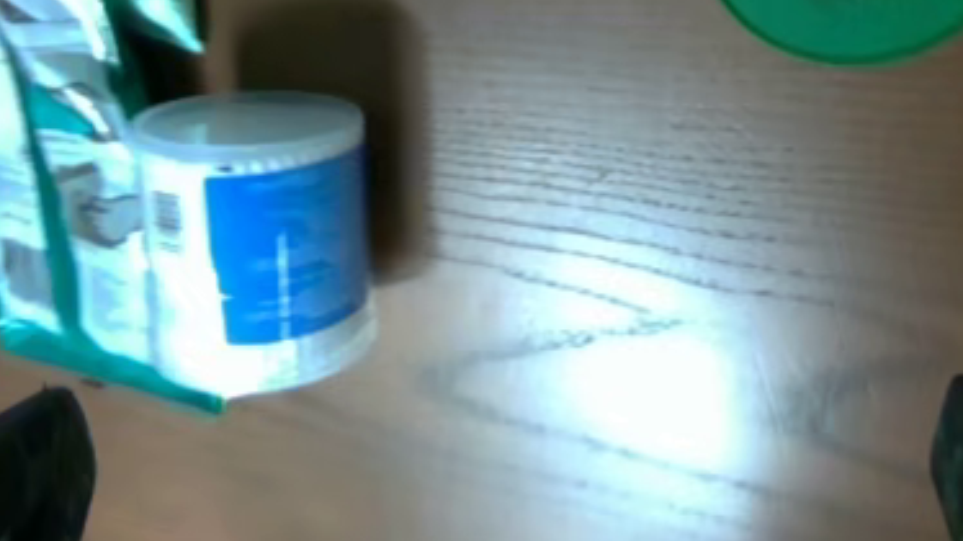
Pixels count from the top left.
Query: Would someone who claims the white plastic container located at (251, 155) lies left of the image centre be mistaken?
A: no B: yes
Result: A
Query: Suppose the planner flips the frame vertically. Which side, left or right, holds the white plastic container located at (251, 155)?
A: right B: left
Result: B
